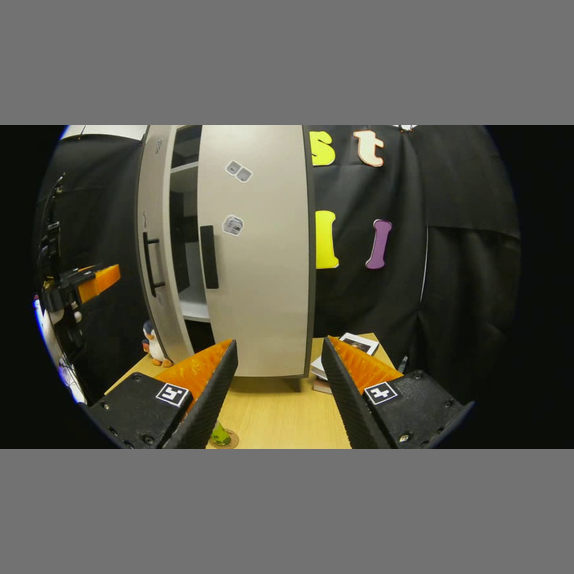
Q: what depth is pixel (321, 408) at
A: 0.493 meters
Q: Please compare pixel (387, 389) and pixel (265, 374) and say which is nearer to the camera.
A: Pixel (387, 389)
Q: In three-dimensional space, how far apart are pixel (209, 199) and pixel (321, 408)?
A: 0.731 meters
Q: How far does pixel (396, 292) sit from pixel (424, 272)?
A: 0.258 meters
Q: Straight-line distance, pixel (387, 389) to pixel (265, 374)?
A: 0.536 meters
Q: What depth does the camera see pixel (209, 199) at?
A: 0.359 meters
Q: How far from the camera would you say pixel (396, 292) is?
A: 1.066 meters
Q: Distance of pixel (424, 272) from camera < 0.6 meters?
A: Nope
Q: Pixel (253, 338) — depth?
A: 0.485 meters
